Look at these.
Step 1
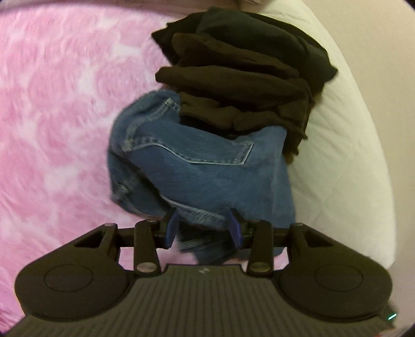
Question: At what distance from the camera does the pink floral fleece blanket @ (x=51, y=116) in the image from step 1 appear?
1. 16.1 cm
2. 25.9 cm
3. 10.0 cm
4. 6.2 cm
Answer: 2.

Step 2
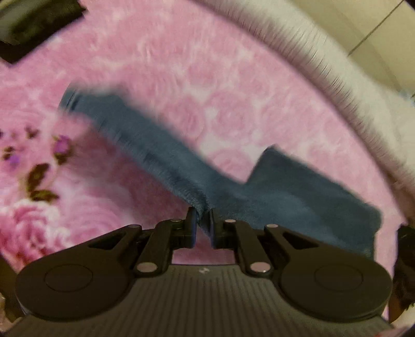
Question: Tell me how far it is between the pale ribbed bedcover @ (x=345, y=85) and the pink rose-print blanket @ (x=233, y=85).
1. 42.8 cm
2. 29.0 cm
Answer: 1.

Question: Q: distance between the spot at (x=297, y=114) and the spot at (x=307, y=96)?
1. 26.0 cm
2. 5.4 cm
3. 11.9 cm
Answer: 3.

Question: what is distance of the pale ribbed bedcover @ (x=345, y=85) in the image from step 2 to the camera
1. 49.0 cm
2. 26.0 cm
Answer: 1.

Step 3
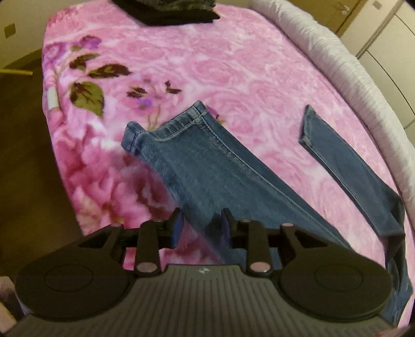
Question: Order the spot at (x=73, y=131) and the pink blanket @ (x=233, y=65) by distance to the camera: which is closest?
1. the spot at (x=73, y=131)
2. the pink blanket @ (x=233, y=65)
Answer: 1.

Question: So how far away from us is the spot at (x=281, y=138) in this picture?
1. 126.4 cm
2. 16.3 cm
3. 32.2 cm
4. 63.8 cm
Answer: 3.

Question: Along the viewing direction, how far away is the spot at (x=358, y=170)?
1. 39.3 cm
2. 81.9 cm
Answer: 1.

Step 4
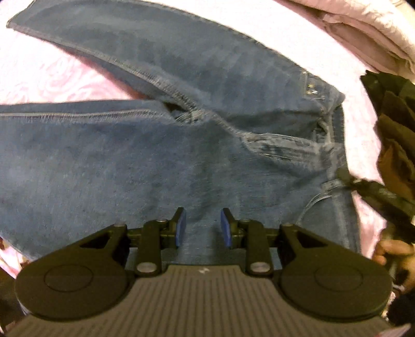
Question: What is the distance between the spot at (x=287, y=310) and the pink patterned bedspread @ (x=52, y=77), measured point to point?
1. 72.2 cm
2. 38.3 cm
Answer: 2.

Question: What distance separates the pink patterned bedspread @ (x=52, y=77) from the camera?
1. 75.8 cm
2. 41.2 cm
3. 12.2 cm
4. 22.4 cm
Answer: 4.

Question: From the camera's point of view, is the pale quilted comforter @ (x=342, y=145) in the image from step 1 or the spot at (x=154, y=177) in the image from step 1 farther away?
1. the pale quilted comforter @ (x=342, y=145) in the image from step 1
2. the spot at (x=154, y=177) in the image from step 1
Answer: 1.

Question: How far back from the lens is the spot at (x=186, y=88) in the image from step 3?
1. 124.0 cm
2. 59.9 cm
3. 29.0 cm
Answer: 3.

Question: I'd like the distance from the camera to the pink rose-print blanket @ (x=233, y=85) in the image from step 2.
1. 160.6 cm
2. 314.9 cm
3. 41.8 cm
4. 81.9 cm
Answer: 3.

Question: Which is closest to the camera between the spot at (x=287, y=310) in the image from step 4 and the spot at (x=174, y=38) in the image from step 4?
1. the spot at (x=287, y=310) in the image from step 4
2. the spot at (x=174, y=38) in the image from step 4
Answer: 1.

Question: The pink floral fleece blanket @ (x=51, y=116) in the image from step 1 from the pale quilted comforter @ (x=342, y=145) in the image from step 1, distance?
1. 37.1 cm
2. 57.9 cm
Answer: 2.

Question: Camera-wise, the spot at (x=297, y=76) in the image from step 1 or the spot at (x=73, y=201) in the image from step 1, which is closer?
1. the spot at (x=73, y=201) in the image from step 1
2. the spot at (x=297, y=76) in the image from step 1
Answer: 1.

